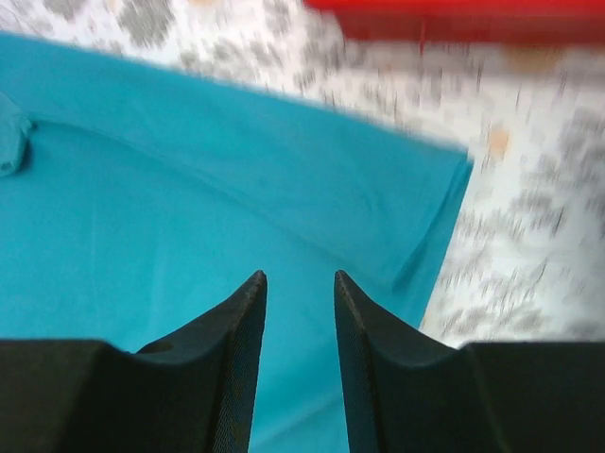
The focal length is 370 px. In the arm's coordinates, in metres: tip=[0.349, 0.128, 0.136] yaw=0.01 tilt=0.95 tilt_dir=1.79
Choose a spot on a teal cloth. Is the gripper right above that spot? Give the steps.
Teal cloth: pixel (163, 184)
Going straight down, the gripper lands at: (348, 264)
Offset right in the image ≈ -0.156 m
Offset up in the image ≈ 0.066 m
Image right, in the arm's axes = (cos(yaw), sin(yaw)) = (cos(0.01), sin(0.01)) = (1.000, 0.010)
Image up, in the arm's axes = (-sin(yaw), cos(yaw)) = (-0.010, 1.000)
Move = offset right × image right + offset up × image up = -0.156 × (1.000, 0.010) + 0.066 × (-0.010, 1.000) = (-0.157, 0.064) m
Target = tip + move = (0.349, 0.128) + (-0.157, 0.064) = (0.192, 0.192) m
Distance to move = √((-0.157)² + 0.064²) = 0.170 m
Lined up (within 0.02 m)? 0.170 ≥ 0.02, so no
